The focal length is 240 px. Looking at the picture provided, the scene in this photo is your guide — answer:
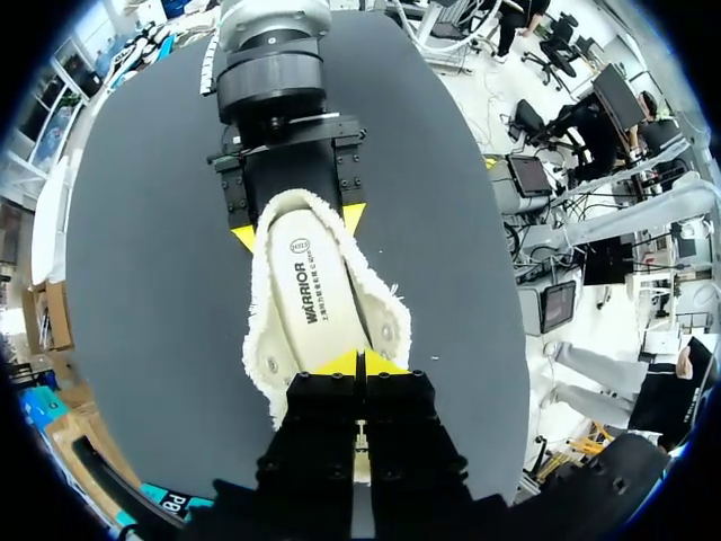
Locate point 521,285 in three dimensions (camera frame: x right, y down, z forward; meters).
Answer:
(0.714, 0.094, 0.902)

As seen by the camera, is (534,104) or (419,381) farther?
(534,104)

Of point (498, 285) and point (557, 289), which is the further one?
point (557, 289)

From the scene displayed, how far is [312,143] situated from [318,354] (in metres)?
0.207

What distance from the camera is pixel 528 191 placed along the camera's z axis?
772 mm

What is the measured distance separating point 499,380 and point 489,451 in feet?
0.413

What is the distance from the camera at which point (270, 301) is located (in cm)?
13.5

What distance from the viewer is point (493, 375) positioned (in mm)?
236

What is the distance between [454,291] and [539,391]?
65.97 inches

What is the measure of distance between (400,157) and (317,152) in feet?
0.299

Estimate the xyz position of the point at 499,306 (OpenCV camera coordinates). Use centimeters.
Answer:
(16.1, 4.8, 24.5)

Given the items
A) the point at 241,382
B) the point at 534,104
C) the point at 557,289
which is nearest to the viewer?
the point at 241,382

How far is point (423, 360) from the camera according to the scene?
225 mm

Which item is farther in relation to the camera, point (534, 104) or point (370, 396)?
point (534, 104)

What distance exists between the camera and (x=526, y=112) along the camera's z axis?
4.036 ft

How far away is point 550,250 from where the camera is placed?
839 mm

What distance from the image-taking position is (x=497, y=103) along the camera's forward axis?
1.305 meters

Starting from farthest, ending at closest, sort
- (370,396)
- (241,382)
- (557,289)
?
(557,289) > (241,382) > (370,396)

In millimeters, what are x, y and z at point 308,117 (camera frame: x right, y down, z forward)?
(-42, -113, 154)

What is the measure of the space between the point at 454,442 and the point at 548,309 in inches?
32.58

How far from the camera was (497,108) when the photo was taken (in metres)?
1.294

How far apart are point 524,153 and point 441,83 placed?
5.066 feet

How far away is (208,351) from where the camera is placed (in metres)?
0.193
